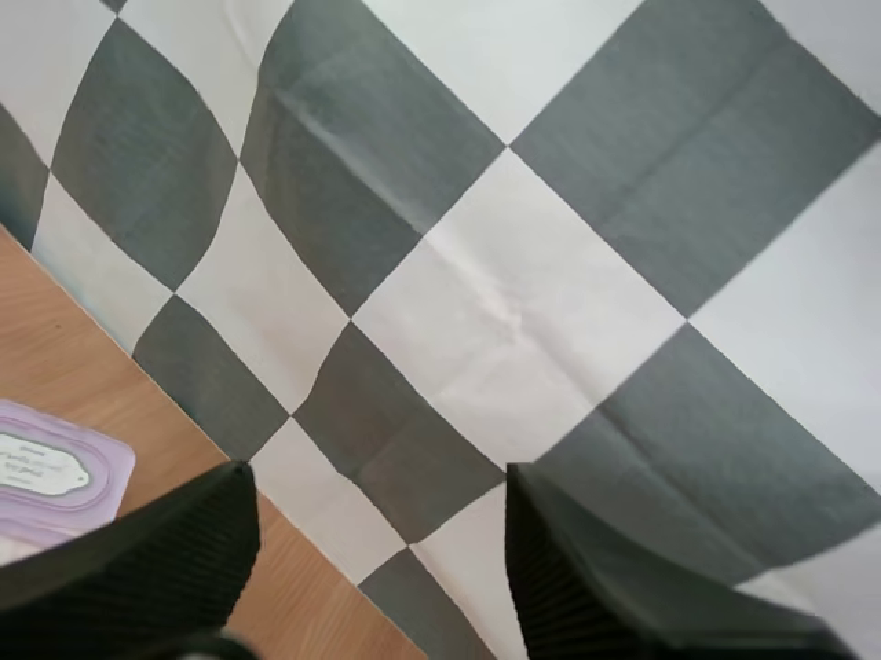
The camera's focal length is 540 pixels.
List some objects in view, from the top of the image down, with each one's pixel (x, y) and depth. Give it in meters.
checkered cloth: [388, 256]; 0.354 m
purple wet wipes pack: [61, 480]; 0.338 m

